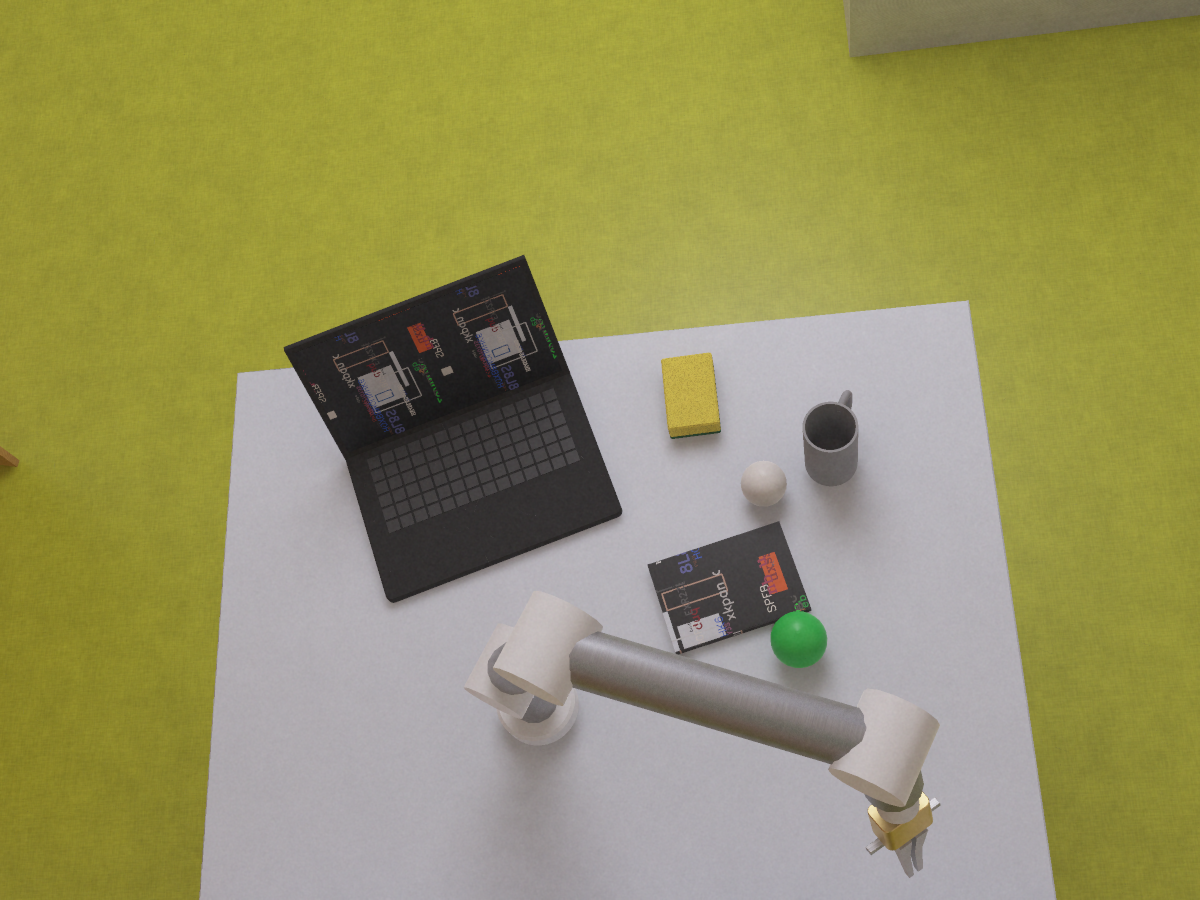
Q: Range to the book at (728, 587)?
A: 179 cm
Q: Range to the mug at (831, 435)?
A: 184 cm
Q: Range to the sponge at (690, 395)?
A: 187 cm
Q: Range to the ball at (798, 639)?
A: 170 cm
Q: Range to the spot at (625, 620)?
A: 181 cm
